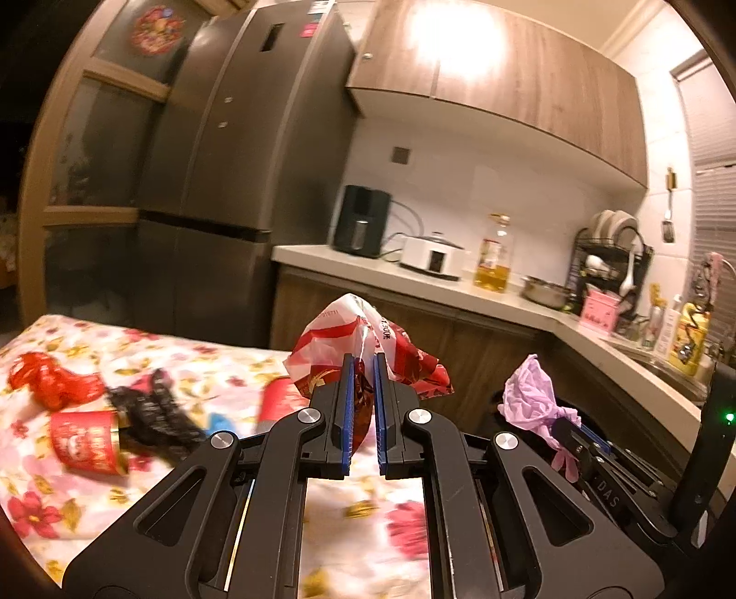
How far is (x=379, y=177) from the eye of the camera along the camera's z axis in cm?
137.6

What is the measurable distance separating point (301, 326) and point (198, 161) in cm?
72.9

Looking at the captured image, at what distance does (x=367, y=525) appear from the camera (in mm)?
210

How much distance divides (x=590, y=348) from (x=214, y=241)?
1.172 meters

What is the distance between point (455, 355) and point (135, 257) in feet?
4.600

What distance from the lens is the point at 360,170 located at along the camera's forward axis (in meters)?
1.384

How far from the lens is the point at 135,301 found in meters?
0.983

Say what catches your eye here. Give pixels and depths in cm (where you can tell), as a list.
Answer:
- pink glove [529, 392]: 19.5 cm
- crumpled red-and-white plastic bag [338, 337]: 14.3 cm
- steel fridge [239, 161]: 76.2 cm
- red bag [55, 385]

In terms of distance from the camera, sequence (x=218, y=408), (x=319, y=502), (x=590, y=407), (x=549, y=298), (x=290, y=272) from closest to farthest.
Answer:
(x=319, y=502), (x=218, y=408), (x=590, y=407), (x=290, y=272), (x=549, y=298)

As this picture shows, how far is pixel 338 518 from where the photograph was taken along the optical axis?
0.687 feet

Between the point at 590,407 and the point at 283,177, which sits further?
the point at 283,177

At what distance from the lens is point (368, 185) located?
1391 mm

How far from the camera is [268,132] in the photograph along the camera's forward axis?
72.9 cm

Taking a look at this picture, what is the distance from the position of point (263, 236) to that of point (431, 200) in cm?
89.4

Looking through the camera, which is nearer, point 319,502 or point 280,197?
point 319,502

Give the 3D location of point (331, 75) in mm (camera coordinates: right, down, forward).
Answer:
(-143, -883, 841)

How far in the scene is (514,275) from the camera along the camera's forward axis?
4.393ft

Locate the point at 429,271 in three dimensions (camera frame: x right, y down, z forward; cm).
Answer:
(24.1, -10.9, 108.7)
